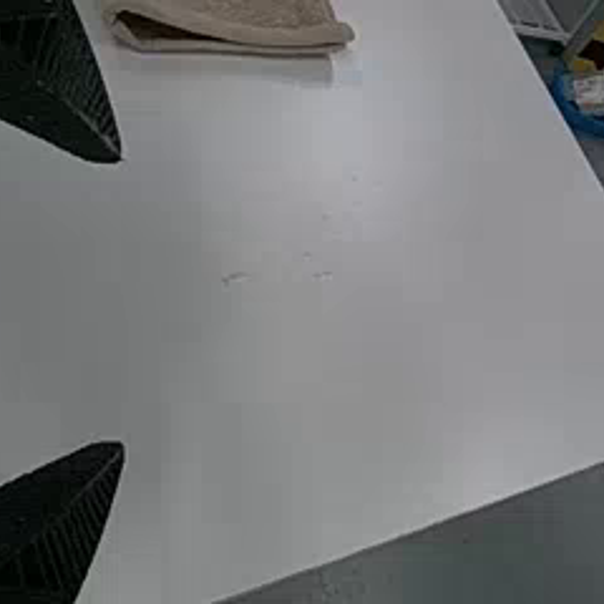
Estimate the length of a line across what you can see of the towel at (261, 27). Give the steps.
Actual size: about 16.0 cm
Edge pixels: (109, 27), (348, 27)
Size in pixels = 348 - 109 = 239 px
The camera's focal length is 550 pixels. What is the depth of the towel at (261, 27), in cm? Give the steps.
Depth = focal length * actual size / size in pixels = 550 * 16.0 / 239 = 36.8 cm
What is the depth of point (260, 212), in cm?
30.2
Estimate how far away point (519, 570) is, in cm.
115.6
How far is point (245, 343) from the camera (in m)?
0.264
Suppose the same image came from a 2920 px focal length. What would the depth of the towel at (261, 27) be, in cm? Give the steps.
Depth = focal length * actual size / size in pixels = 2920 * 16.0 / 239 = 195.5 cm
